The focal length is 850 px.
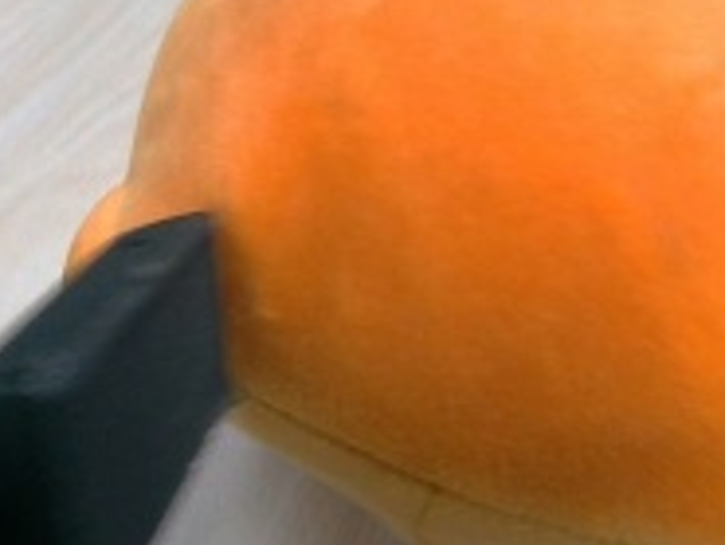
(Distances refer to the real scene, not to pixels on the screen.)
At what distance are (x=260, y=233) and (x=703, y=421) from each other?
47 millimetres

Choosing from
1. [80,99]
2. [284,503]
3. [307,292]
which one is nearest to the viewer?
[307,292]

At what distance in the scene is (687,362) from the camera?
0.247ft

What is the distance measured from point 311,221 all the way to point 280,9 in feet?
0.07

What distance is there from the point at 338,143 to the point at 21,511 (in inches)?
1.62

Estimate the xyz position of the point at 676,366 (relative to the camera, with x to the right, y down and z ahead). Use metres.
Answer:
(0.029, 0.009, 0.076)

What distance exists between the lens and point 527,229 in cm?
7.7

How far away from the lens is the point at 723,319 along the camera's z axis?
0.07 m

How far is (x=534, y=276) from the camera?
0.08 metres

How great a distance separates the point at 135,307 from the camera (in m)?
0.07

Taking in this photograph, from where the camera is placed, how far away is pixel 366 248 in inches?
3.29

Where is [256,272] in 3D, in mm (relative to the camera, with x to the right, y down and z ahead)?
(-11, 0, 90)

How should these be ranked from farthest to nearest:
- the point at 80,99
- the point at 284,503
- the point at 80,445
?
the point at 80,99 > the point at 284,503 > the point at 80,445

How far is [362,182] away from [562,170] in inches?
0.77

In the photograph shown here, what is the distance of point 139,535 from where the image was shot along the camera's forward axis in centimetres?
7.6

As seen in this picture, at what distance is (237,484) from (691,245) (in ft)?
0.39

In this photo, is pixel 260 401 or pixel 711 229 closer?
pixel 711 229

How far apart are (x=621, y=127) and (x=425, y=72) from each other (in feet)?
0.06

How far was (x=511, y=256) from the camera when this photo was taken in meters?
0.08

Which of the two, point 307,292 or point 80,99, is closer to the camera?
point 307,292

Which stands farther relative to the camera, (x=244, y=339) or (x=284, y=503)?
(x=284, y=503)

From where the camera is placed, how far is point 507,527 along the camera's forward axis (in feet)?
0.33

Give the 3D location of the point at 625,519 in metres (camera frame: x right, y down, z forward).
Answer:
(0.026, 0.024, 0.083)
